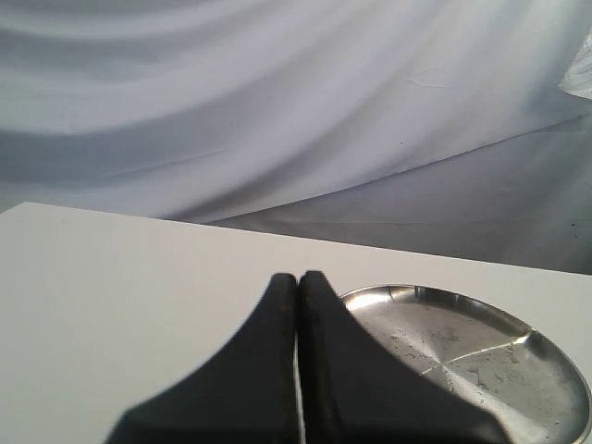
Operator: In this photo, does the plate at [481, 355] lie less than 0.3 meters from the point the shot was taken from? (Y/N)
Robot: N
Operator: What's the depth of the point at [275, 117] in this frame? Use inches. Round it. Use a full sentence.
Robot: From the viewpoint of this photo, the point at [275, 117] is 46 inches away.
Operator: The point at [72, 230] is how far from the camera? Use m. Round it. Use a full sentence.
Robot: The depth of the point at [72, 230] is 0.69 meters.
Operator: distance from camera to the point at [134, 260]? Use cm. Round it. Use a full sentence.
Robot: The camera is separated from the point at [134, 260] by 62 centimeters.
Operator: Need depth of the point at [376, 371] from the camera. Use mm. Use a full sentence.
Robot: The range from the camera to the point at [376, 371] is 71 millimeters.
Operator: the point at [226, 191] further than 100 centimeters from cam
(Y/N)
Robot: Y
